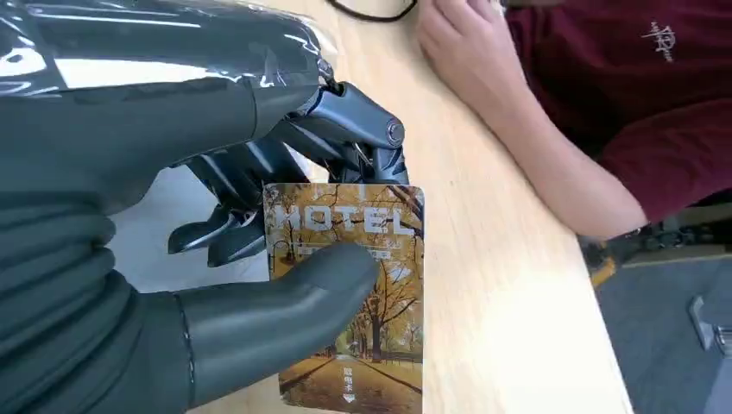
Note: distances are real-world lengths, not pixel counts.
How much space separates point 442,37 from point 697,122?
29.8 centimetres

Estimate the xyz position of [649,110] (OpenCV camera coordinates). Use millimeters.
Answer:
(353, -125, 466)

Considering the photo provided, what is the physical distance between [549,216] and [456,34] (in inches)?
8.88

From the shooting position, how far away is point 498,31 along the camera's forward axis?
1.119ft

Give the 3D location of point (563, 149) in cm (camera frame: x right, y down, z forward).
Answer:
(19.5, -6.1, 37.6)

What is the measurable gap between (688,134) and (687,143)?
0.035 feet

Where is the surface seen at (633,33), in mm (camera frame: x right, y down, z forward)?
(340, -230, 477)

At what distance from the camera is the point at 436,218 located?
33.4 cm

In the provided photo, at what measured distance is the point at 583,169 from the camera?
1.250ft

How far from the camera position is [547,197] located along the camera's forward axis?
0.404 metres

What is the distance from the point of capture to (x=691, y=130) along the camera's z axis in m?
0.393

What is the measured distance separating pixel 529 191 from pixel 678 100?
8.98 inches

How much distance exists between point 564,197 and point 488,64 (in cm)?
16.3

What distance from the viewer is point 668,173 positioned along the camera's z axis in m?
0.387

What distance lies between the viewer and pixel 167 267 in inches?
8.94

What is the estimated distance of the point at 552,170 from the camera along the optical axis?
0.384 meters

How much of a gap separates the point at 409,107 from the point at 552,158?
0.158 m

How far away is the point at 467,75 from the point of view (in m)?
0.361
